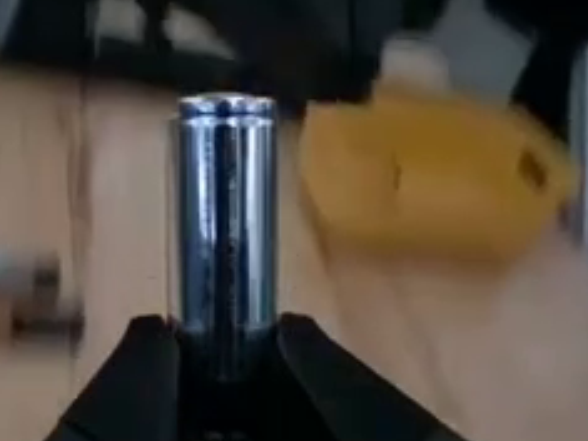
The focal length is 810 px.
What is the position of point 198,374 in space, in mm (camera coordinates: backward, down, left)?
(-94, 18, 11)

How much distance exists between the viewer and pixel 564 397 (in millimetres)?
429

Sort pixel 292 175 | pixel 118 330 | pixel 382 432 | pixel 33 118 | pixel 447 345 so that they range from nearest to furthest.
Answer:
pixel 382 432 → pixel 118 330 → pixel 447 345 → pixel 33 118 → pixel 292 175

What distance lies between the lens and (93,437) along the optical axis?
0.069 metres

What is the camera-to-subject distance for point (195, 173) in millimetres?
95

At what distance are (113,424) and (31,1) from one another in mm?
528

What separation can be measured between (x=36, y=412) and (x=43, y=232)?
12.0cm

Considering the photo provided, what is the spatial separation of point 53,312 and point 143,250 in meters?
0.082

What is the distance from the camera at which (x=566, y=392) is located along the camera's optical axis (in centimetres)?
43.2

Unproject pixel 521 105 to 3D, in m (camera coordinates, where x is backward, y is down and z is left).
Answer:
(-0.646, -0.086, -0.166)

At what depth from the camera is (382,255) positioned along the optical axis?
48.5 centimetres

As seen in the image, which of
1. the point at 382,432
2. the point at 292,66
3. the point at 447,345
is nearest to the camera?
the point at 382,432

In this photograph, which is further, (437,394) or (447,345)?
(447,345)

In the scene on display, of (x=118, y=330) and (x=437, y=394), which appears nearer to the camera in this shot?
(x=118, y=330)

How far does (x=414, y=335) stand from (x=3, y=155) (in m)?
0.247

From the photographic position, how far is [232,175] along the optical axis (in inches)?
3.76

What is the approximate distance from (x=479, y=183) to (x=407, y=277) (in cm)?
12.2

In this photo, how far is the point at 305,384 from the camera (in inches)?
3.30

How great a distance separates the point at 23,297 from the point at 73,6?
0.274 meters

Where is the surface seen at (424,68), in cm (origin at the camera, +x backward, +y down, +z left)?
(-77.1, -13.9, -11.5)

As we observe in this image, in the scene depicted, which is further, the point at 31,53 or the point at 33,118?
the point at 31,53

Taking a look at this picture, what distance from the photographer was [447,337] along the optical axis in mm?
440

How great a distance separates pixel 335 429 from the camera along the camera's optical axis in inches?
2.94
